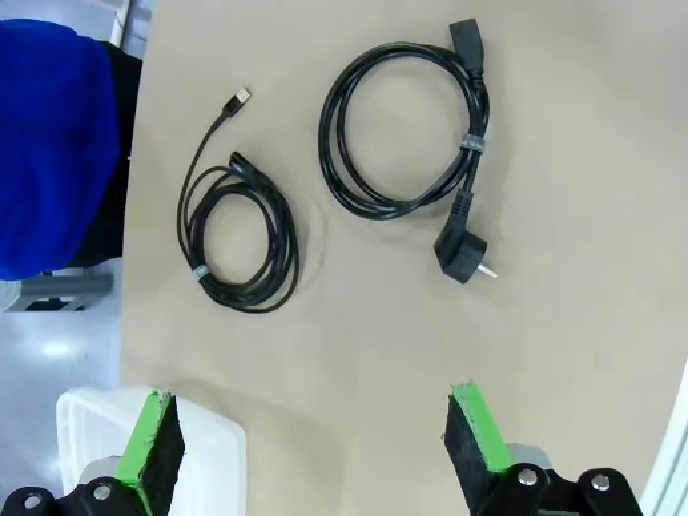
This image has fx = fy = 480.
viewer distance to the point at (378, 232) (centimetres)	41.4
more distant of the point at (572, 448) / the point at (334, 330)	point at (334, 330)
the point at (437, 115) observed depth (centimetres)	38.7
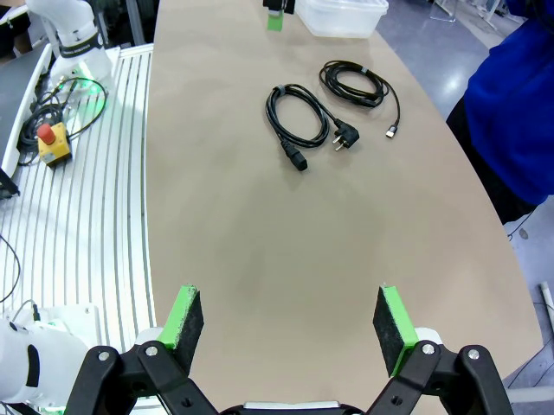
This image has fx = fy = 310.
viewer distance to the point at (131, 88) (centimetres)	75.9
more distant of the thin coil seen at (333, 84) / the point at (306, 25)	point at (306, 25)
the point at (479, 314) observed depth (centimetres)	39.9
